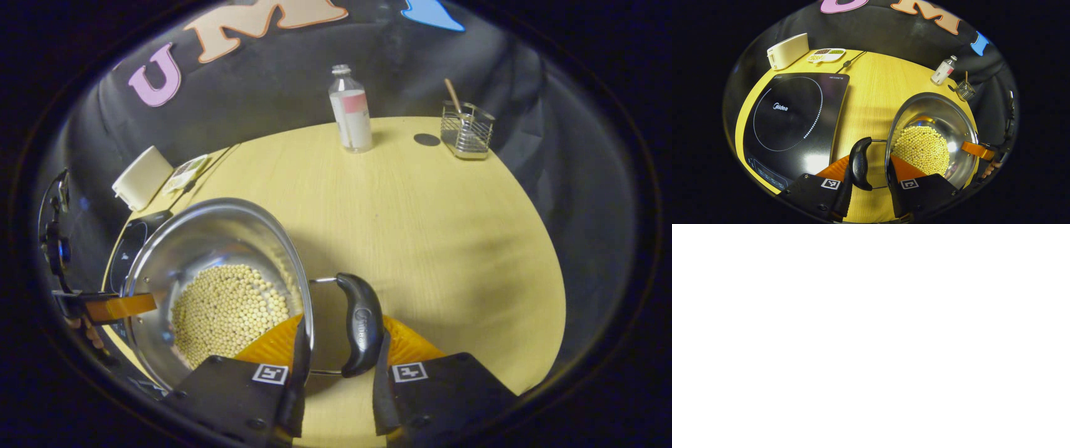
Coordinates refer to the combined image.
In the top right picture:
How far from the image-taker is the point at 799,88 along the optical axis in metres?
0.17

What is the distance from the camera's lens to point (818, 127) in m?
0.14

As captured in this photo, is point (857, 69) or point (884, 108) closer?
point (884, 108)

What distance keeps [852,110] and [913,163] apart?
0.18 metres

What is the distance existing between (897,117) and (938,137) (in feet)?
0.51

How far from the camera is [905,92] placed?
0.29 m

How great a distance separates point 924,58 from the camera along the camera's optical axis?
397mm

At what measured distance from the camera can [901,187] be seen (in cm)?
5.5

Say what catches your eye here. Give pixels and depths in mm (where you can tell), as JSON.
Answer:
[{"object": "steel pot", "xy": [936, 108], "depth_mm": 183}, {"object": "black induction cooktop", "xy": [796, 115], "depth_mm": 143}, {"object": "cream toaster-like box", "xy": [787, 50]}, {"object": "black handle", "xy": [860, 162], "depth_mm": 96}]

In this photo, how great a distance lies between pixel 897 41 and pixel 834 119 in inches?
18.35

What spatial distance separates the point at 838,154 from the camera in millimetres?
168

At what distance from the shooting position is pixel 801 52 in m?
0.30

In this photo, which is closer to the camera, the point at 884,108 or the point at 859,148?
the point at 859,148

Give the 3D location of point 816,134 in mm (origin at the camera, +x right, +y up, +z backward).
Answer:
(-87, -38, -137)

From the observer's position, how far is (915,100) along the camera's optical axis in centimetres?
15.5

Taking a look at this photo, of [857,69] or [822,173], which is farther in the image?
[857,69]

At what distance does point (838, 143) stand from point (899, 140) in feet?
0.39

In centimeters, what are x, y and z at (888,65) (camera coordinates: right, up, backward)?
(7.3, 23.1, -36.3)
